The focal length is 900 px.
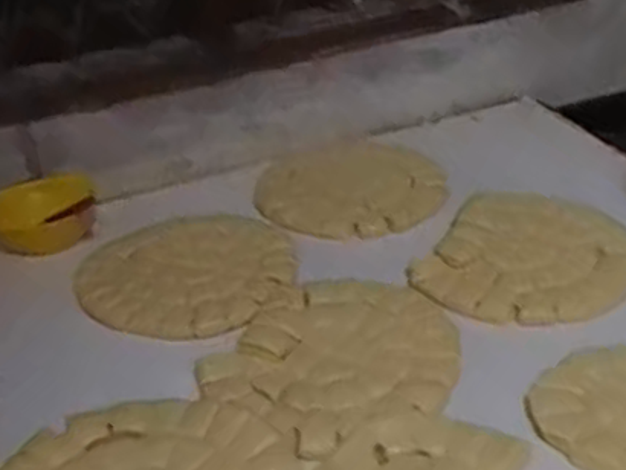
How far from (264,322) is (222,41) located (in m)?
0.658

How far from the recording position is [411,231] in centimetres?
122.7

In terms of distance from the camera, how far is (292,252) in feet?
3.962

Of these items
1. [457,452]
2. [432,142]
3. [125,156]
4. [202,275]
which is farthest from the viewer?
[432,142]

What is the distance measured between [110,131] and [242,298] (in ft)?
1.607

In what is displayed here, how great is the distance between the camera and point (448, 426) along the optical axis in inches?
35.38

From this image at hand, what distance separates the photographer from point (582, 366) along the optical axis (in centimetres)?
93.2

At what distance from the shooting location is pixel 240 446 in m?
0.880

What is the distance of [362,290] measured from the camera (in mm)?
1125

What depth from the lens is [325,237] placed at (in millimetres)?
1252

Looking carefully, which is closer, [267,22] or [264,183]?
[264,183]

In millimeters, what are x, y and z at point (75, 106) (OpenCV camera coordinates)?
(-362, -197, 1382)

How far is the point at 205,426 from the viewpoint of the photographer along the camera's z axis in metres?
0.918

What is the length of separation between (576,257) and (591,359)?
8.29 inches

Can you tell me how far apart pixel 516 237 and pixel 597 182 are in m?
0.205

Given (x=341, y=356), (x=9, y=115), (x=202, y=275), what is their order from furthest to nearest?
(x=9, y=115) → (x=202, y=275) → (x=341, y=356)

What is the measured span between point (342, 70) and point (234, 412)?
0.822 meters

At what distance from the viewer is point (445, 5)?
1.574m

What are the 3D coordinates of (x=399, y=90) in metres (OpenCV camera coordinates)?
(0.157, -0.261, 1.617)

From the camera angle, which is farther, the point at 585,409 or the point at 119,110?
the point at 119,110

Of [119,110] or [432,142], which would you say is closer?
[119,110]

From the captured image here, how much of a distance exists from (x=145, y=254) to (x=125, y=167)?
33.7 centimetres

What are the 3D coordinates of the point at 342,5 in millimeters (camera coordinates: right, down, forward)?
(51, -393, 1534)
